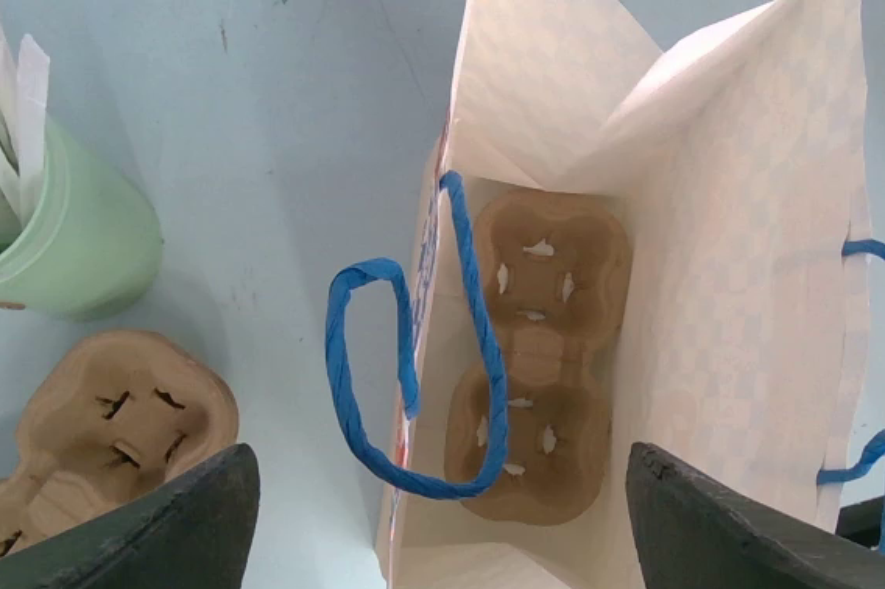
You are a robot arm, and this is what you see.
the brown cup carrier at (553, 242) horizontal side vs hand - Right.
the green cup from gripper fingertips - 296 mm.
estimated depth of the brown cup carrier at (553, 242) - 470 mm.
